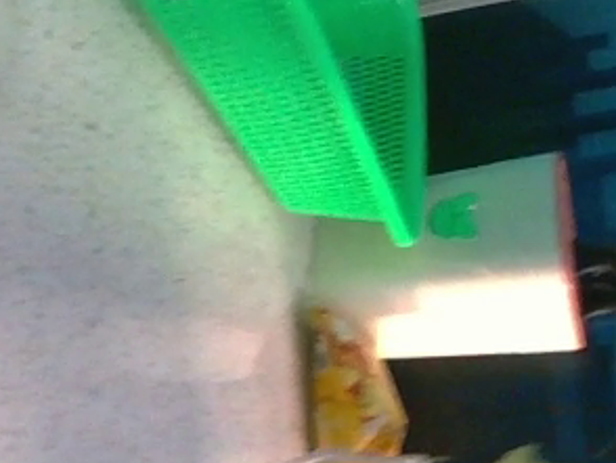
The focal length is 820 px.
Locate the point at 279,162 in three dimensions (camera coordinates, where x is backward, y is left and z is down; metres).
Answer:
(-0.538, 0.017, -0.044)

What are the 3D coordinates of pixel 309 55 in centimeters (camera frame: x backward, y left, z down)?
(-40.8, -0.1, -8.6)

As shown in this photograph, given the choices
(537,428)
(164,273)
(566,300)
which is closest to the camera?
(164,273)

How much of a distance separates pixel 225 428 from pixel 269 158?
17.4cm

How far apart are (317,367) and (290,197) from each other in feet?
0.434

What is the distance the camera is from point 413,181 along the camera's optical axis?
63.4cm

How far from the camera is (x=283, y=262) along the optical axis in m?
0.612

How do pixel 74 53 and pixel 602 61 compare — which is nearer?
pixel 74 53

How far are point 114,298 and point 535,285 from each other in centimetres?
32.1

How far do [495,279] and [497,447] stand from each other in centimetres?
22.2

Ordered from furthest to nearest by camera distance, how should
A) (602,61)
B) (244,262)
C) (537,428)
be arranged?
(602,61) > (537,428) > (244,262)

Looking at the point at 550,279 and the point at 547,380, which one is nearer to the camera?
the point at 550,279

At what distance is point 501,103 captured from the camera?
818mm

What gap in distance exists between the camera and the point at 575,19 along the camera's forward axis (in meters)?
0.806

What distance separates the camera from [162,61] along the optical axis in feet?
1.596

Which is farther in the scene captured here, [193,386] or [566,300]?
[566,300]

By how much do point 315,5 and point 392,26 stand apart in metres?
0.067

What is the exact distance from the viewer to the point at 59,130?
0.389 metres

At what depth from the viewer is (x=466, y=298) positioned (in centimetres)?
61.8

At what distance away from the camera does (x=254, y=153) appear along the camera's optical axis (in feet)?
1.762

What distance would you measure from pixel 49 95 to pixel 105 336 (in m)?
0.114

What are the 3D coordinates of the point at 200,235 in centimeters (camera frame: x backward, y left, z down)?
(-50.1, 6.4, 0.3)

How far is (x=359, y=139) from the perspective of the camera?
465 mm
